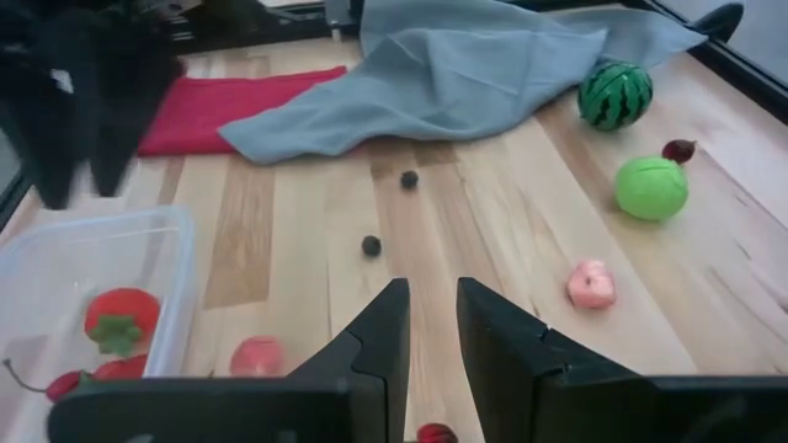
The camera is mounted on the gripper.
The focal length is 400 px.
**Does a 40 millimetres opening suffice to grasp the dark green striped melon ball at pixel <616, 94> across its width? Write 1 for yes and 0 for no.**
0

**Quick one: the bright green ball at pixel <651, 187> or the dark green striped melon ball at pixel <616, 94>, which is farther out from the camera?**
dark green striped melon ball

